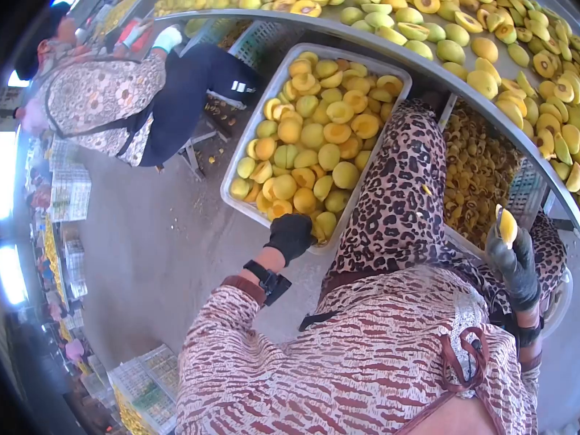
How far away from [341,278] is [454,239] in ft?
0.951

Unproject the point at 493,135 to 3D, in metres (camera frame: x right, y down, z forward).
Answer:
(0.642, -0.278, 0.449)

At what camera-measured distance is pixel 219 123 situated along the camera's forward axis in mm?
939

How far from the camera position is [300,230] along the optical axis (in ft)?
1.458

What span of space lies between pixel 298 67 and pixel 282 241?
471 millimetres

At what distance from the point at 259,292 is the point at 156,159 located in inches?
25.05

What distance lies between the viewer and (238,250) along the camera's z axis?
0.891 metres

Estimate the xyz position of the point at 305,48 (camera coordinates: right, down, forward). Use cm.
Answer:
(3.1, -49.2, 51.0)

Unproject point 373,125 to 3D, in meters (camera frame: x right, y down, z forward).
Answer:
(0.190, -0.218, 0.462)

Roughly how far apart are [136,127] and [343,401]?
77.9cm

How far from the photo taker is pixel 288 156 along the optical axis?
54.7cm

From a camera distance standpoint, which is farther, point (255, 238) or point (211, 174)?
point (211, 174)

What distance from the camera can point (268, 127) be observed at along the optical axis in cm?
57.4

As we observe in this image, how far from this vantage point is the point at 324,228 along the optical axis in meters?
0.524

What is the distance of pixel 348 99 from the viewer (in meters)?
0.477

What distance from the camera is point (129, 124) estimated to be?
50.5 centimetres

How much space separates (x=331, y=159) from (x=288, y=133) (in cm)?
13.8

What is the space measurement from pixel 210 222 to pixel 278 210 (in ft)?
1.687

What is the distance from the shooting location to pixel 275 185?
554 millimetres

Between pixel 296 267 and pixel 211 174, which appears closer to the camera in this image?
pixel 296 267
